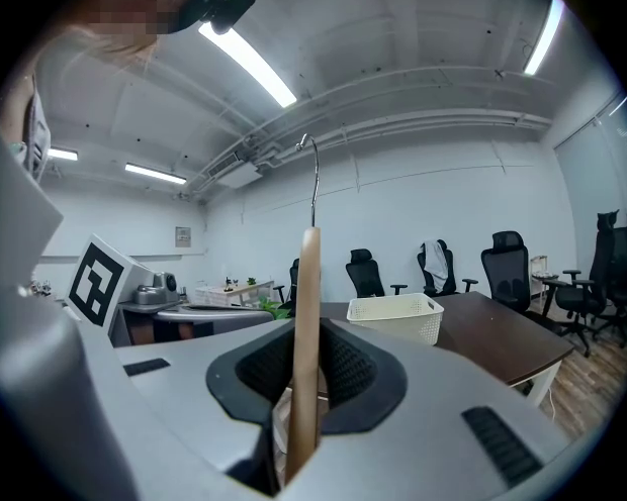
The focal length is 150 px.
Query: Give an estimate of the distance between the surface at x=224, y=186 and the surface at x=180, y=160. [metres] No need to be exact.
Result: approximately 1.3 m
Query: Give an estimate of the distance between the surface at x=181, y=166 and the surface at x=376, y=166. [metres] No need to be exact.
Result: approximately 4.0 m
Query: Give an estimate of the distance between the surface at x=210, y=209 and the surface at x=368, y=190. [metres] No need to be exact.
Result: approximately 4.3 m
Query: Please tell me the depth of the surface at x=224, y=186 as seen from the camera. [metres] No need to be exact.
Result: approximately 3.5 m
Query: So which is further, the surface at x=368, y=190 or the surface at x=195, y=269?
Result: the surface at x=195, y=269
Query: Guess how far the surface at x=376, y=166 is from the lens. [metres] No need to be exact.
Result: approximately 2.1 m
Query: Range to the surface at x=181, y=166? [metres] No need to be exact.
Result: approximately 2.5 m
